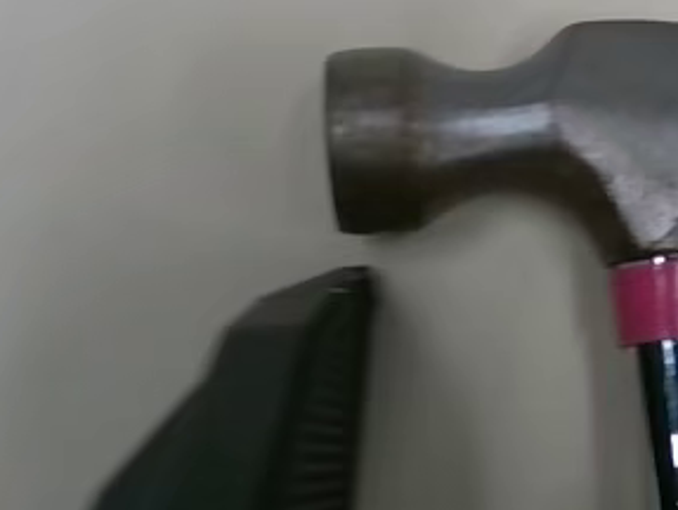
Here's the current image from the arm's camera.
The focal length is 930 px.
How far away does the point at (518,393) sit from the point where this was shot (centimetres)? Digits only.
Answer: 10.5
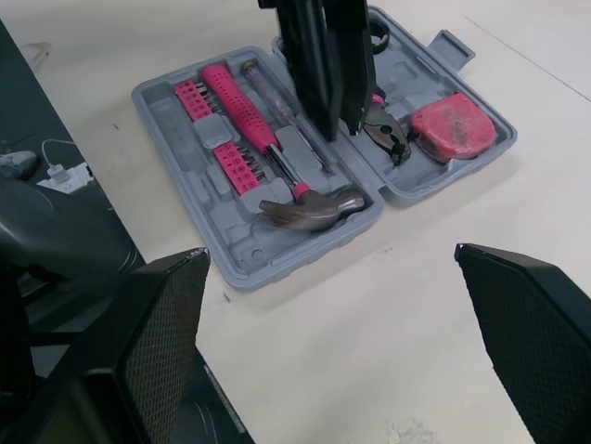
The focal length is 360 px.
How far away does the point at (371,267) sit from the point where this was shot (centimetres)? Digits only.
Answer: 25.1
